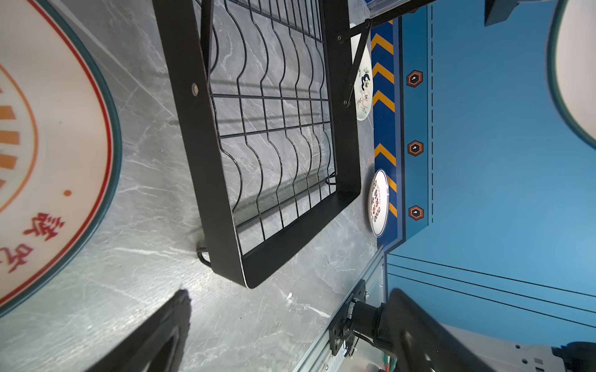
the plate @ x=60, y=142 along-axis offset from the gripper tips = 7.4 cm.
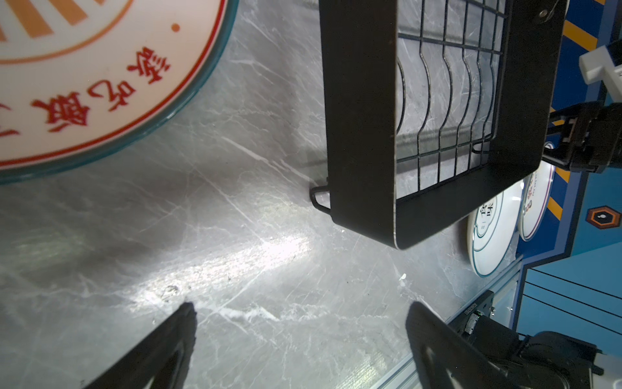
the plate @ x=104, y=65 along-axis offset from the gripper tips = 4.6 cm.
